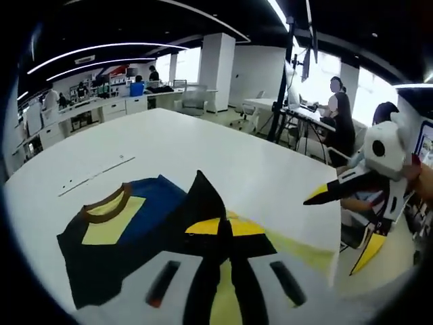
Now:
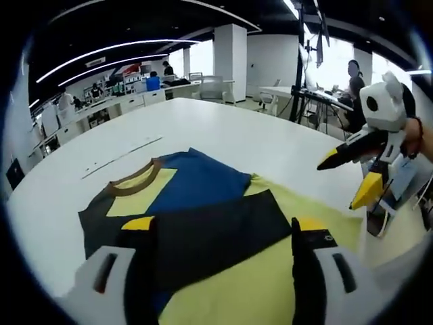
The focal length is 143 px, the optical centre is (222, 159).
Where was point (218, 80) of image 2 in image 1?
[202, 89]
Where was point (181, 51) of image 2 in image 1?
[169, 56]
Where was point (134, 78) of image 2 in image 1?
[120, 80]
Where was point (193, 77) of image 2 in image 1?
[177, 84]
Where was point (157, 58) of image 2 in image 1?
[145, 62]
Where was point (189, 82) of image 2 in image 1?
[172, 89]
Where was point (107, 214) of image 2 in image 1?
[83, 242]
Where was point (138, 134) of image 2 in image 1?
[113, 150]
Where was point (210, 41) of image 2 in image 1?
[198, 49]
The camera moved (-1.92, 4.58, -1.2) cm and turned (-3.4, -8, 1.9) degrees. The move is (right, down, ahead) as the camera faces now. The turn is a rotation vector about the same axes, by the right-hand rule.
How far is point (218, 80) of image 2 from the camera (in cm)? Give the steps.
Match in image 1: (202, 89)
Lens distortion: too large to triangulate
Depth ≈ 252.0 cm
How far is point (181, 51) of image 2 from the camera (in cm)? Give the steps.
Match in image 1: (169, 56)
Lens distortion: too large to triangulate
Depth ≈ 513.8 cm
